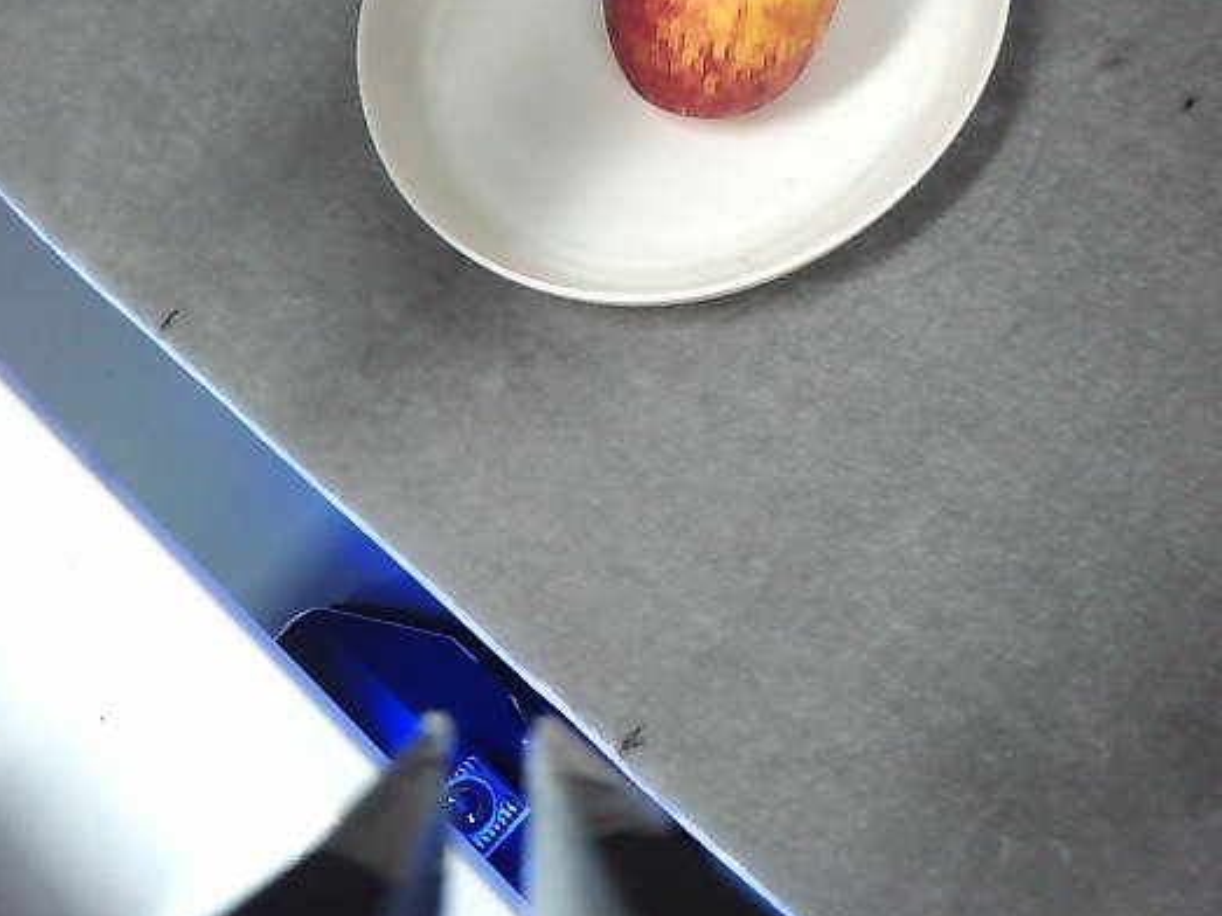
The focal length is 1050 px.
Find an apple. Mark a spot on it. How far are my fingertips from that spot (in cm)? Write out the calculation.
Where the fingertips would meet: at (492, 751), depth ≈ 13.4 cm
Apple: at (711, 54), depth ≈ 29.7 cm
Forward = object depth - fingertip depth = 29.7 - 13.4 = 16.3 cm
Right of the fingertips ≈ 6.1 cm
Down from the fingertips ≈ -16.5 cm
Distance = √(forward² + right² + down²) = √(16.3² + 6.1² + (-16.5)²) = 24.0 cm
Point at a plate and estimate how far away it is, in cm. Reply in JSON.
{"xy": [512, 132], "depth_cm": 35.9}
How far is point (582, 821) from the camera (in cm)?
10.2
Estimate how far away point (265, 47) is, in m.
0.39
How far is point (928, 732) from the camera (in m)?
0.29
